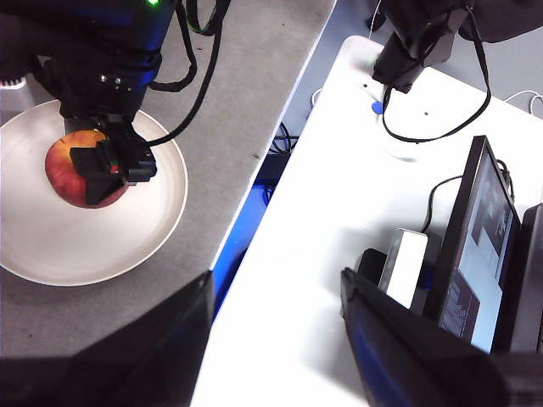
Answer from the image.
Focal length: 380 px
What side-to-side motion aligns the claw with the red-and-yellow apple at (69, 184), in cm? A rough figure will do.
left: 19

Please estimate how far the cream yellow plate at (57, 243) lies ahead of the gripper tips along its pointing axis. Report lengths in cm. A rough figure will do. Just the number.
23

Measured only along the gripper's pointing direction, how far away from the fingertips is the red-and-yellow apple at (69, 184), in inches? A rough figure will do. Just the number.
9

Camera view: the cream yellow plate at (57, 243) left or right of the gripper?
left

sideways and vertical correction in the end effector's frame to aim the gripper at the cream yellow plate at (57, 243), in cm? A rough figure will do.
left: 21, then down: 10

